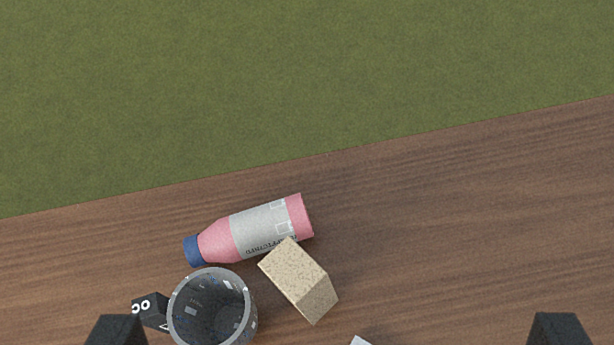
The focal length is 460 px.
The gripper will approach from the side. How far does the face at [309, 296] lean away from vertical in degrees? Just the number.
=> 1
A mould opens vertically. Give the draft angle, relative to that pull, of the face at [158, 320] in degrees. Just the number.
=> 0
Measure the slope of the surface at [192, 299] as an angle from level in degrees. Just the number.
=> 82
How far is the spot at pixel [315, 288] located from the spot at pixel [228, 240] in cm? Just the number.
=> 10.9
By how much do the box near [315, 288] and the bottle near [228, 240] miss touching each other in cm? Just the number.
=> 2.1
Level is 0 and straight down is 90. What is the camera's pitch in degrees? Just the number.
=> 60
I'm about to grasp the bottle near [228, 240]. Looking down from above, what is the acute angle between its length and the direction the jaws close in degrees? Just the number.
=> 17
